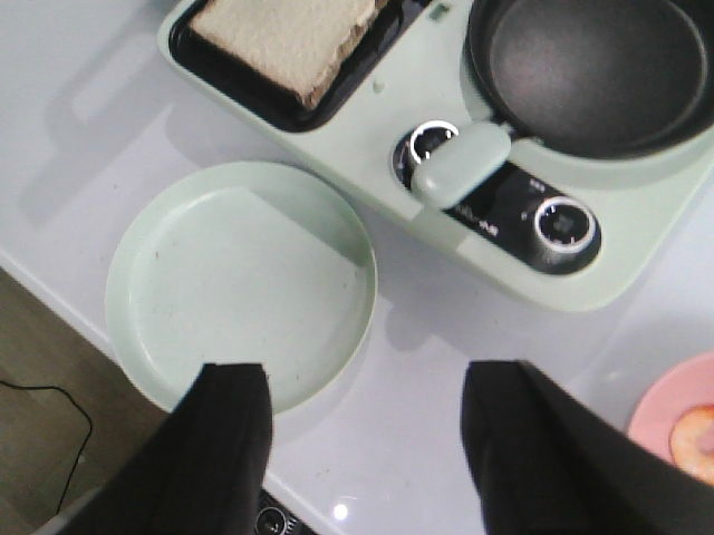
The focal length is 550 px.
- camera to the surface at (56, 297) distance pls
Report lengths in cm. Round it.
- 41 cm
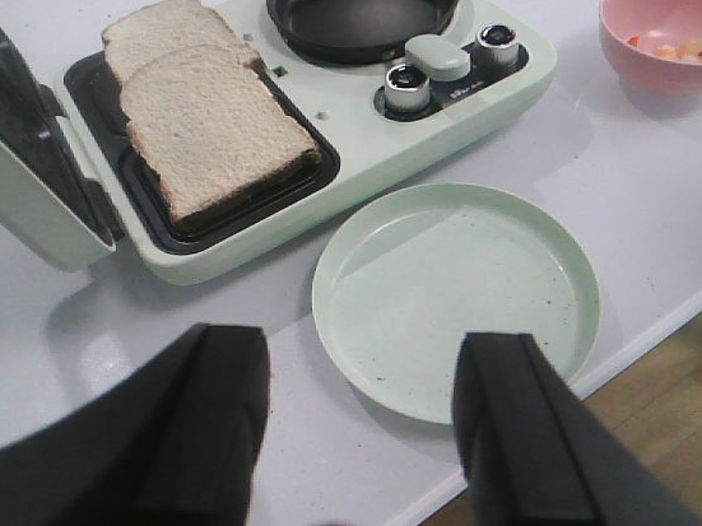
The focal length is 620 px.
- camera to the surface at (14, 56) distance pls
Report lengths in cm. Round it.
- 46 cm
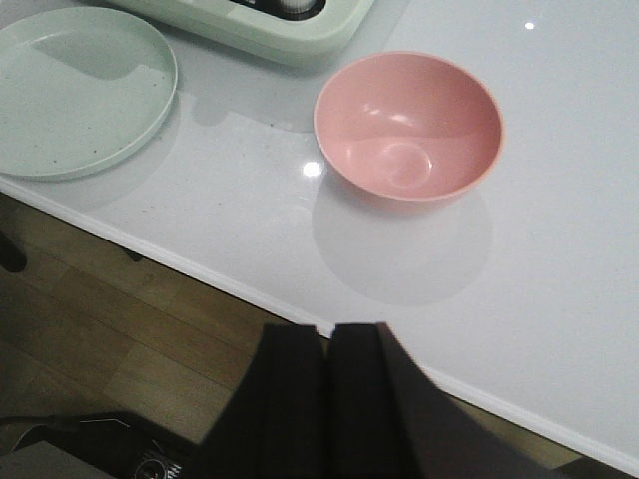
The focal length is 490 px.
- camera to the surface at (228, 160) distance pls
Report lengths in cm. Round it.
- 40 cm
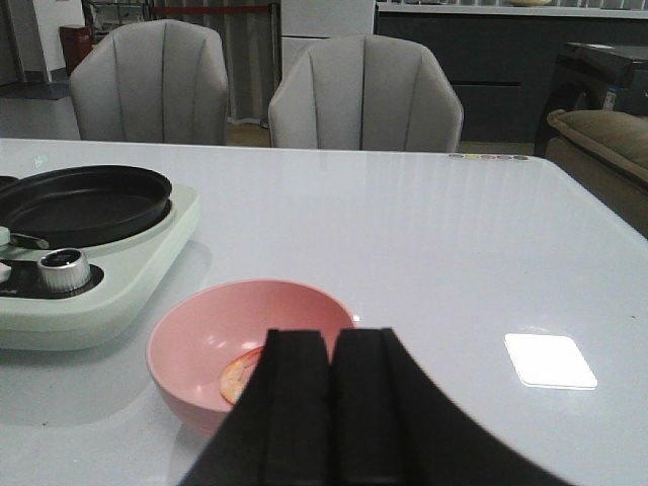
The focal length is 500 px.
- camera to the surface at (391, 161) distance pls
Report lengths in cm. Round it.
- 86 cm
